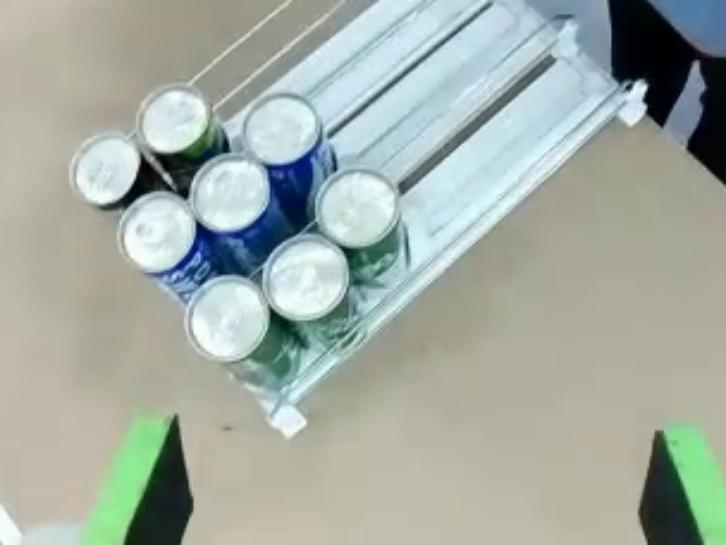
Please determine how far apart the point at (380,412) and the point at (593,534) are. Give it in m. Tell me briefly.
approx 0.180 meters
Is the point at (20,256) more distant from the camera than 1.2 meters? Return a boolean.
False
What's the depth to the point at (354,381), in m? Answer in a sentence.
Its depth is about 0.636 meters.
